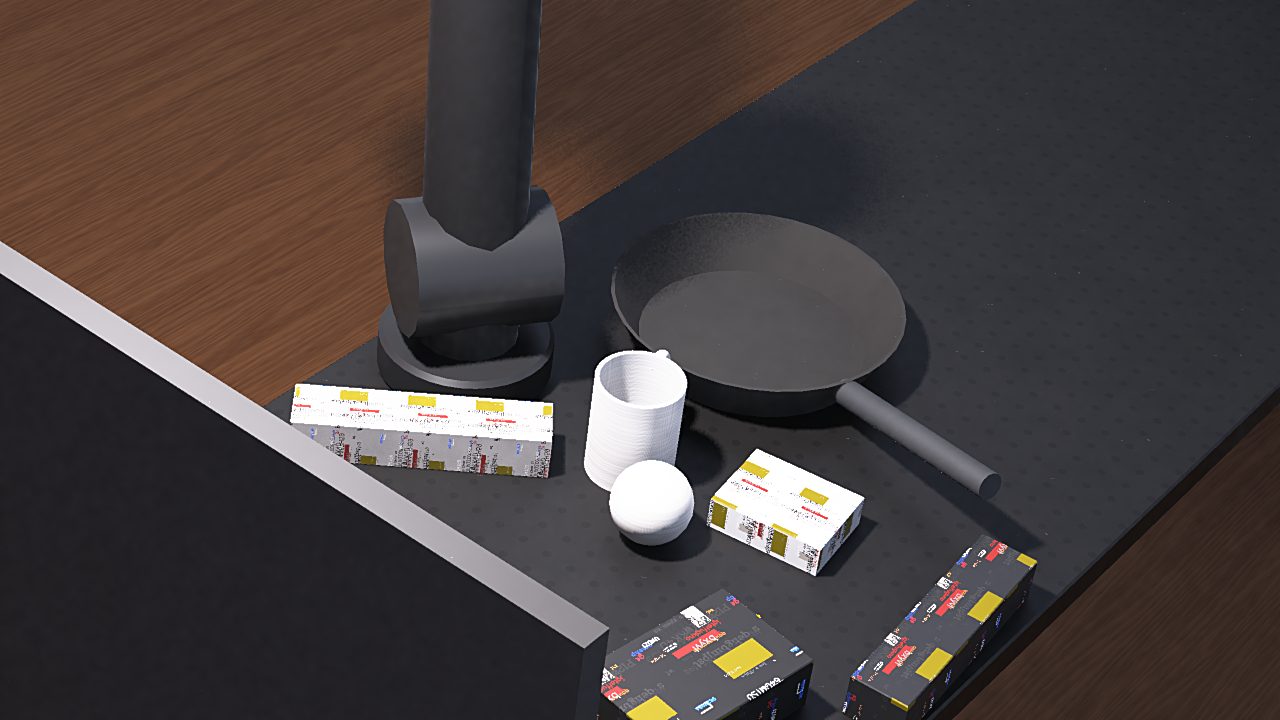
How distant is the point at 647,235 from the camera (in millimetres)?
2177

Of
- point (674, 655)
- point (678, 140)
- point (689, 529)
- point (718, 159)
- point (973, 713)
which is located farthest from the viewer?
point (678, 140)

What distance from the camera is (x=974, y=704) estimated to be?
3.063 meters

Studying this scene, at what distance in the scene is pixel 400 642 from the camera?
138.4 cm

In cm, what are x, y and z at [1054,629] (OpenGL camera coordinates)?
(50.0, -32.5, -317.9)

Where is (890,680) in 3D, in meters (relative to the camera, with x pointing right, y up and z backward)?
(0.172, -0.220, -1.806)

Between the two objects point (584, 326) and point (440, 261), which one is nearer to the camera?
point (440, 261)

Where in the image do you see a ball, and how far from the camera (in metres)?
[651, 502], 1.903 metres

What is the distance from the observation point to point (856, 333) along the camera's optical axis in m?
2.171

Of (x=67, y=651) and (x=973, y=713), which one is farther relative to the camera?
(x=973, y=713)

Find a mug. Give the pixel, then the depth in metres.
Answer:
(633, 414), 1.937 metres

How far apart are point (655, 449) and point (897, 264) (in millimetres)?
395

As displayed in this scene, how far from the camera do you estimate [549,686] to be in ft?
4.328

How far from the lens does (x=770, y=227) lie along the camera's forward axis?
2218 mm

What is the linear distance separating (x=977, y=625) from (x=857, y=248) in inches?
17.36

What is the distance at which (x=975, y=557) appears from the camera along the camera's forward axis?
1.917 metres

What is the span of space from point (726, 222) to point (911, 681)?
1.770 feet

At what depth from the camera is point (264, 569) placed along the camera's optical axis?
4.709 feet

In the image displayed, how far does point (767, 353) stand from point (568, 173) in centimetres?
173.4
